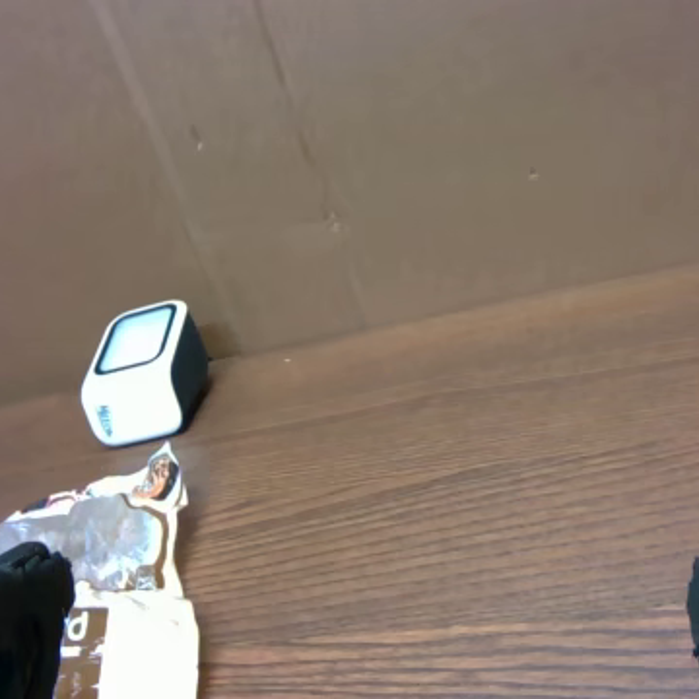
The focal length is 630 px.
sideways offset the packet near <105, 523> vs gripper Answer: 7.3 inches to the left
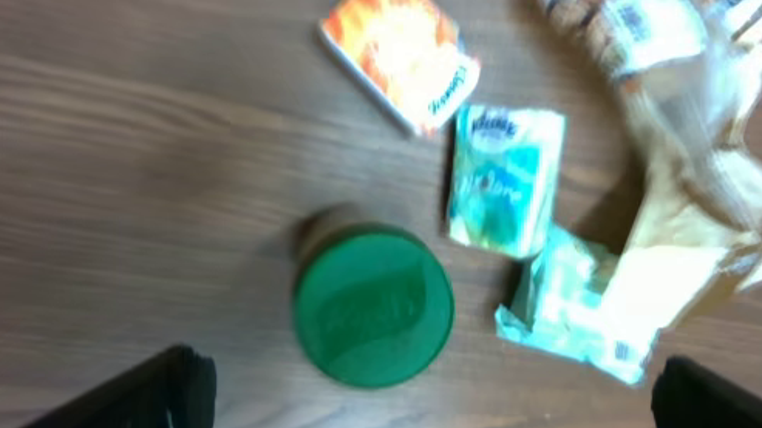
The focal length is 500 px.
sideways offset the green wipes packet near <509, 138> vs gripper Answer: 1.6 inches to the right
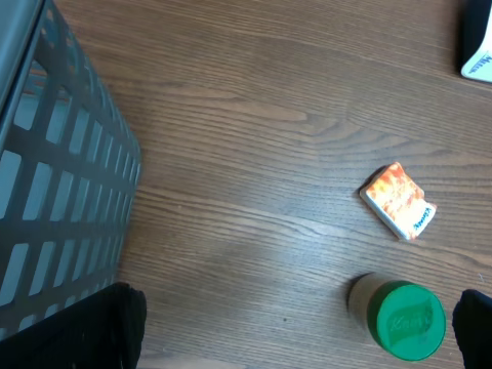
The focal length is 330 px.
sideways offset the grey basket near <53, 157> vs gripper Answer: 4.5 inches to the left
